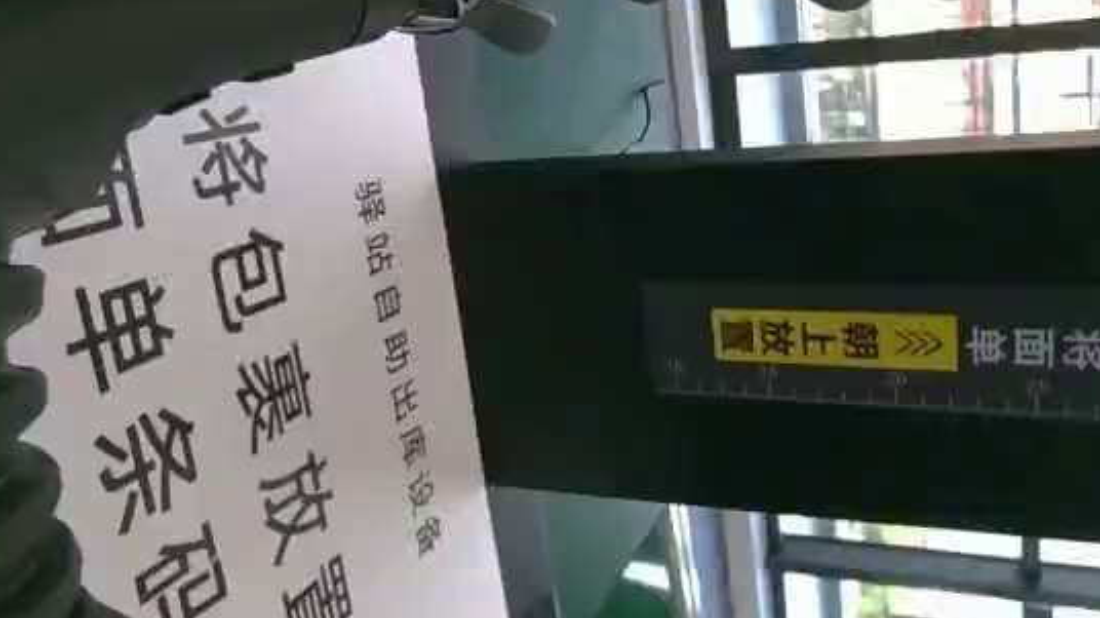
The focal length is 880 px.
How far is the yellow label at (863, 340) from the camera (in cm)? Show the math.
Real size ≈ 7.9 cm
Opposite edges: (712, 336), (956, 343)
Size in pixels = √((956 − 712)² + (343 − 336)²) = 244 px
Distance = focal length × real size / size in pixels = 880 × 7.9 / 244 = 28.5 cm
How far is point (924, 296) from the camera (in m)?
0.271
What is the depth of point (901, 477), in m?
0.288
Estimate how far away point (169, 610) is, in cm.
21.8
